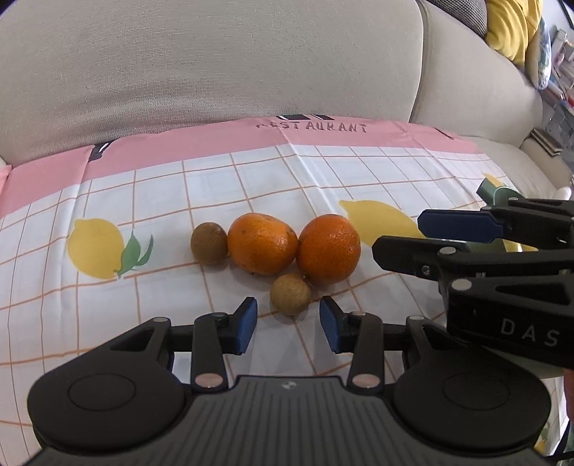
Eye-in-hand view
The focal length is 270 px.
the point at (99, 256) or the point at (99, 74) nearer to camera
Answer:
The point at (99, 256) is closer.
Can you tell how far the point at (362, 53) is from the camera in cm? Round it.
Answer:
Somewhere near 35 cm.
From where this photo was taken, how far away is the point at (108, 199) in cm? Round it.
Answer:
Roughly 20 cm.
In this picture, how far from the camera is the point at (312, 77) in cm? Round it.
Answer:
Somewhere near 35 cm.
